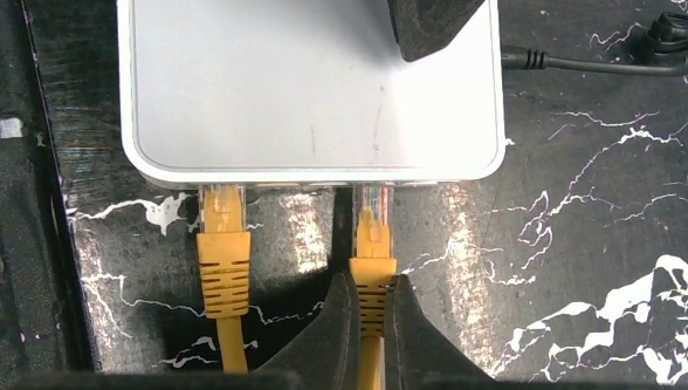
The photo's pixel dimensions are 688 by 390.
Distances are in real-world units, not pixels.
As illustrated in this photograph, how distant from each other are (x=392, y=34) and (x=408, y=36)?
2.0 cm

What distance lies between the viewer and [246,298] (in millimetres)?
138

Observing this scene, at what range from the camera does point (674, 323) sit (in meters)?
0.192

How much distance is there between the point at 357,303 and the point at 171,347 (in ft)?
0.186

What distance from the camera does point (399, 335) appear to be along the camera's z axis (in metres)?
0.095

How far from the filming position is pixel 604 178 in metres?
0.187

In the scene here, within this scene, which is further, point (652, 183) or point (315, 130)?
point (652, 183)

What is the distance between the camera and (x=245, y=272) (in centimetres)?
13.7

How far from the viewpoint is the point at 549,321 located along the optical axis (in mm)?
175

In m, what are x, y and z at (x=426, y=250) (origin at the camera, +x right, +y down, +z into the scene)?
(0.027, 0.018, 0.163)

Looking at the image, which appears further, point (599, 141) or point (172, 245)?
point (599, 141)

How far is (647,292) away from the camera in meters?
0.189

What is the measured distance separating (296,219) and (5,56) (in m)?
0.086

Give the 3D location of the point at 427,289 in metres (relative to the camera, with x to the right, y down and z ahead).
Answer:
(0.027, 0.031, 0.162)

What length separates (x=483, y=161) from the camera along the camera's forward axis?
14.6 cm

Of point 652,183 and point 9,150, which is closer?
point 9,150

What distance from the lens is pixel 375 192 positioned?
14.6 centimetres

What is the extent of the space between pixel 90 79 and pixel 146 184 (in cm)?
3.1

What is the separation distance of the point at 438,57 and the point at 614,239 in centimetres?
10.4

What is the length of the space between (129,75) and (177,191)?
0.115 ft

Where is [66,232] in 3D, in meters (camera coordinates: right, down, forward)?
(-0.072, 0.010, 0.137)
